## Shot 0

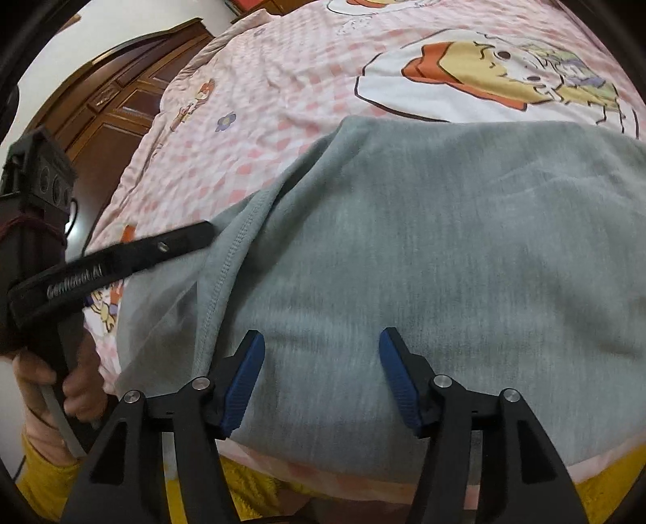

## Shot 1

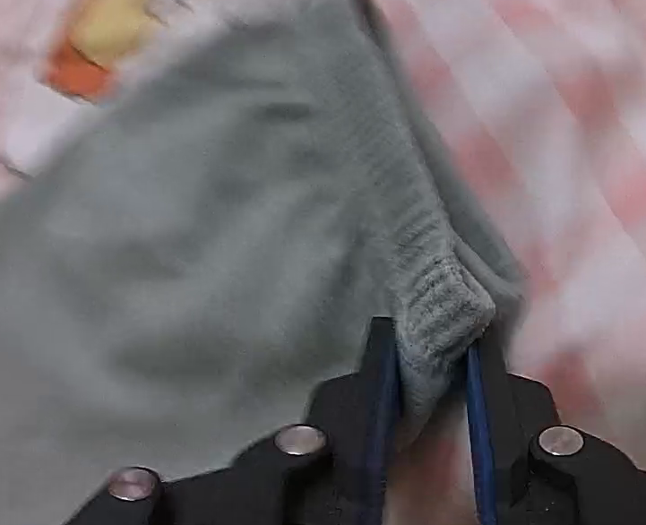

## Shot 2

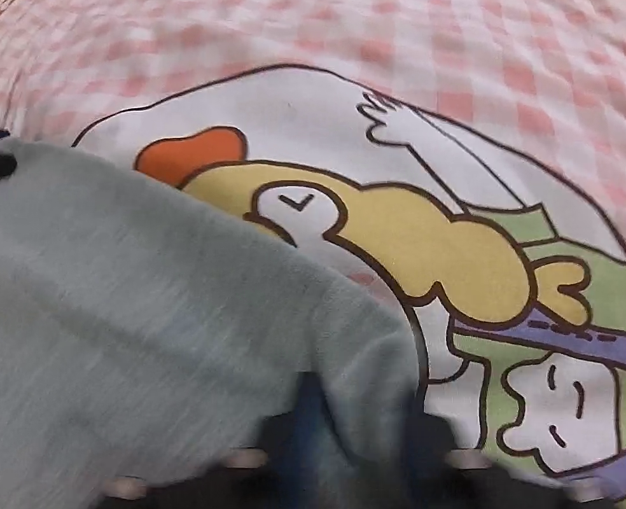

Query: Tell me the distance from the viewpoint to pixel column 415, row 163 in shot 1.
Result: The depth is 12.4 cm.
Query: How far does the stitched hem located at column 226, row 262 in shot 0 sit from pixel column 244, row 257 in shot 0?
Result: My estimate is 1.1 cm.
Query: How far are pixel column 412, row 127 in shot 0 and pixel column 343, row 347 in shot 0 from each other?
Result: They're about 12.9 cm apart.
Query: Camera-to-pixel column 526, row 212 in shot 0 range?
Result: I'd say 8.4 cm.
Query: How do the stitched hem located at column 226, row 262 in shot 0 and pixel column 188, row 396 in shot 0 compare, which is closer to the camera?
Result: Pixel column 188, row 396 in shot 0, I think.
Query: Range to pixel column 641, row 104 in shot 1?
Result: Depth: 12.1 cm.
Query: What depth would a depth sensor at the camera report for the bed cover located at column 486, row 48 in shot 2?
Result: Its depth is about 18.3 cm.
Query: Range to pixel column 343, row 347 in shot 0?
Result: Roughly 11.4 cm from the viewpoint.
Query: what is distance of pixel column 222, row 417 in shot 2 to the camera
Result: Roughly 10.9 cm from the viewpoint.
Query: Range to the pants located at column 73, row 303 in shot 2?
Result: 12.8 cm.
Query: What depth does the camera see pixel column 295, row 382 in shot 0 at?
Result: Approximately 11.8 cm.
